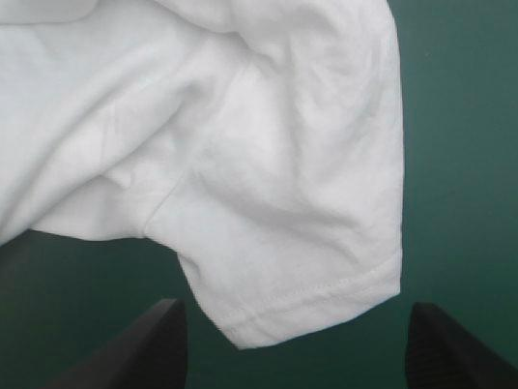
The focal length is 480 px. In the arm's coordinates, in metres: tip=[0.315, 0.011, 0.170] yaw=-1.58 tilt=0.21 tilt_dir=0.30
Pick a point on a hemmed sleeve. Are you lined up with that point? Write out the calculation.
Hemmed sleeve: at (302, 214)
Spot straight below the gripper: (307, 252)
Error right in the image ≈ -0.002 m
Error up in the image ≈ 0.017 m
Image right, in the arm's axes = (cos(yaw), sin(yaw)) = (cos(-1.58), sin(-1.58)) = (-0.009, -1.000)
Image up, in the arm's axes = (-sin(yaw), cos(yaw)) = (1.000, -0.009)
Move = error right · image right + error up · image up = -0.002 · (-0.009, -1.000) + 0.017 · (1.000, -0.009) = (0.017, 0.002) m
New position = tip + move = (0.315, 0.011) + (0.017, 0.002) = (0.332, 0.013) m
Length of the move = √(0.017² + 0.002²) = 0.017 m
Lined up (within 0.02 m)? 0.017 < 0.02, so yes
